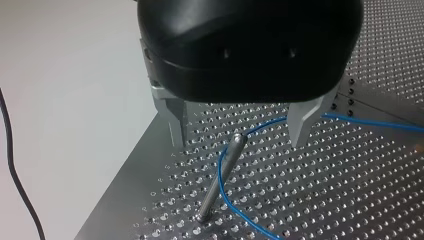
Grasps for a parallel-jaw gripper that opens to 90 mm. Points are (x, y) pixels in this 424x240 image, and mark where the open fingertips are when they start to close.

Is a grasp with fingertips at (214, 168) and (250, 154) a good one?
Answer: Yes

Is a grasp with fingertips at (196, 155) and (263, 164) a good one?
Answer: Yes

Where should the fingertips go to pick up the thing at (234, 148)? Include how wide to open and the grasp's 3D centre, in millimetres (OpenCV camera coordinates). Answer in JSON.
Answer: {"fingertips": [[209, 157], [249, 169]], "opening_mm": 34, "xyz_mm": [12, 28, 251]}

